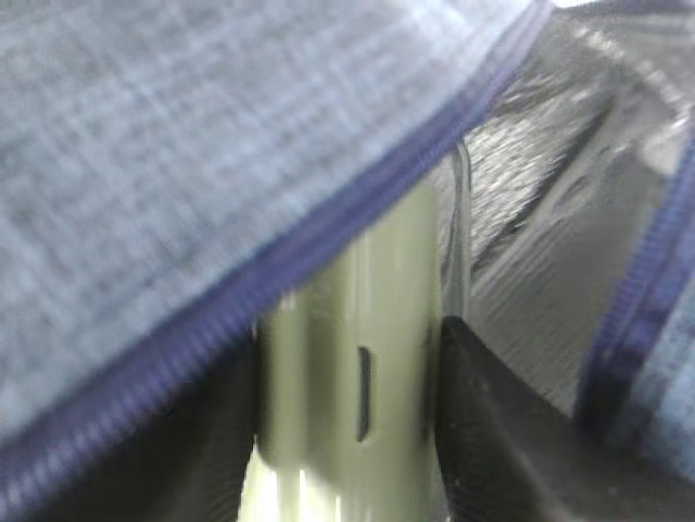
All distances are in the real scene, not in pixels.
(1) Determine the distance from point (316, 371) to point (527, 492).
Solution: About 0.046 metres
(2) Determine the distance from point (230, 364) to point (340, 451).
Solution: About 0.025 metres
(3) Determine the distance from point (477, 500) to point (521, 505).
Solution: About 0.022 metres
